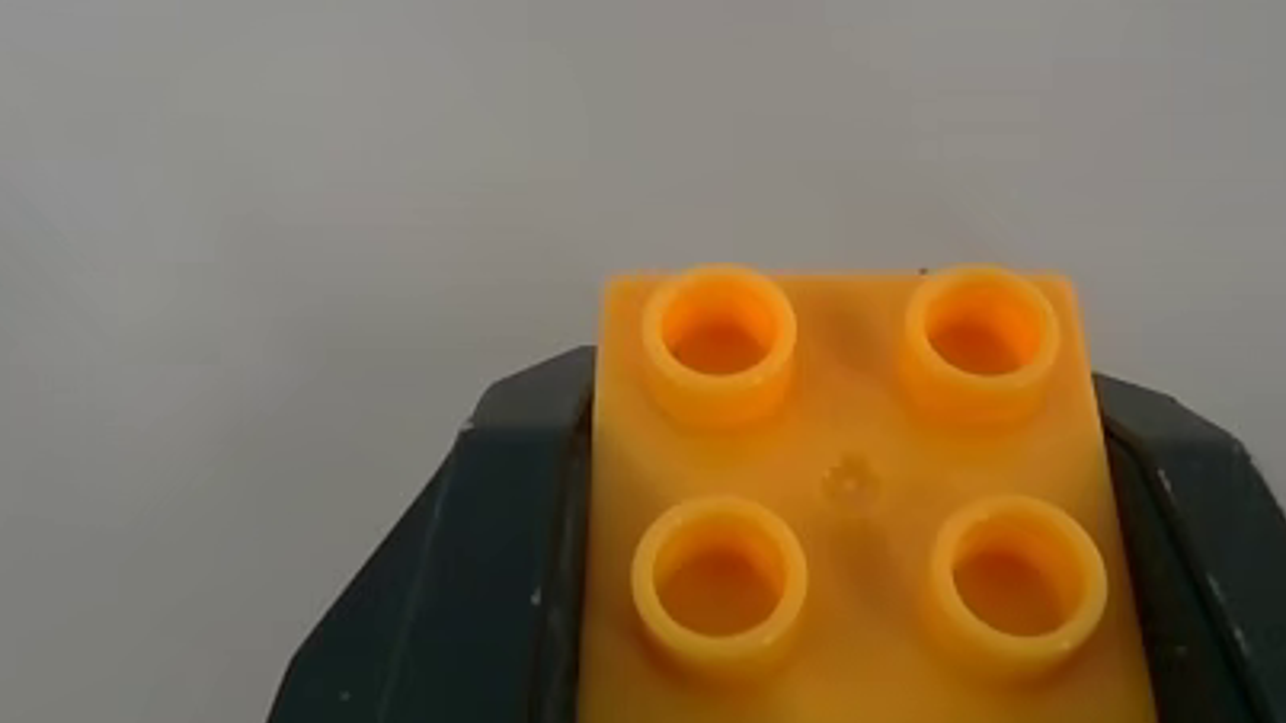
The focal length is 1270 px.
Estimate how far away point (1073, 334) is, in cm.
8.3
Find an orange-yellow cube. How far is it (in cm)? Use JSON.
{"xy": [852, 577], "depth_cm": 7.4}
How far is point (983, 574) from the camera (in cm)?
7.4
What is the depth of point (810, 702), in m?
0.07
